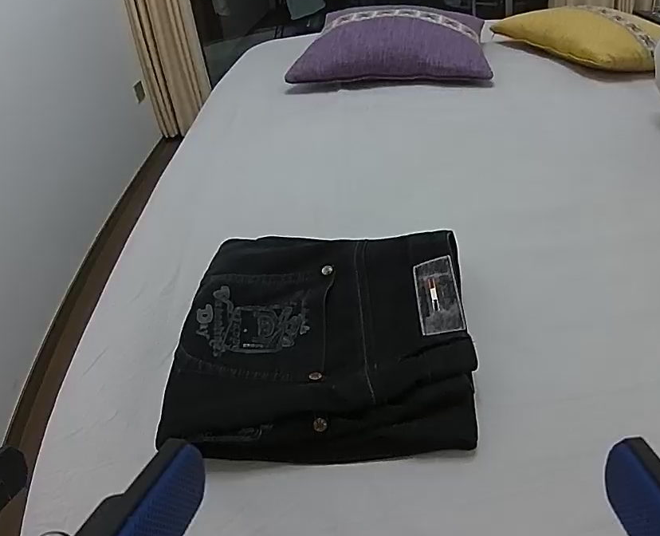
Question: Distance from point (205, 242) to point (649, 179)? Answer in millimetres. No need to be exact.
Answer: 543 millimetres

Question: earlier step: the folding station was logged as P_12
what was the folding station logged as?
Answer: P_12

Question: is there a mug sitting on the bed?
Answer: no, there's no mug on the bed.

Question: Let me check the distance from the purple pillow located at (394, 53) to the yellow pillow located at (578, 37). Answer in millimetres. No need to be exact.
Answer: 378 millimetres

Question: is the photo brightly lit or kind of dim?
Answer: it's kind of dim, with soft indoor-looking light.

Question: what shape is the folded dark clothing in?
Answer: it's folded into a roughly square bundle.

